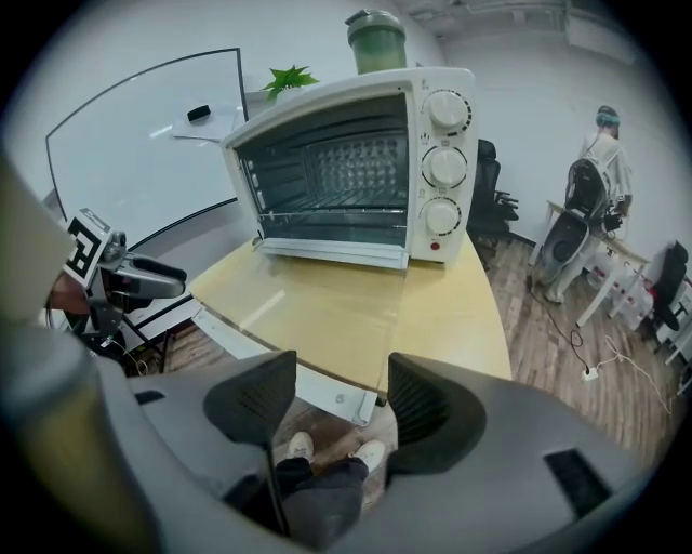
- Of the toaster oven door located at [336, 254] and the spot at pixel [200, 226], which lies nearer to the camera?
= toaster oven door located at [336, 254]
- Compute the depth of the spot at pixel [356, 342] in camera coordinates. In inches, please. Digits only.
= 6.7
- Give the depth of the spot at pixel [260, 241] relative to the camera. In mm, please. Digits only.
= 357
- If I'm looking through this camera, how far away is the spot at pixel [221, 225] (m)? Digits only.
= 0.986
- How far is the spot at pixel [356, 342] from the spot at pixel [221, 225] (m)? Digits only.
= 1.281
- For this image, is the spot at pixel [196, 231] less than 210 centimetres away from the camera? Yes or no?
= yes
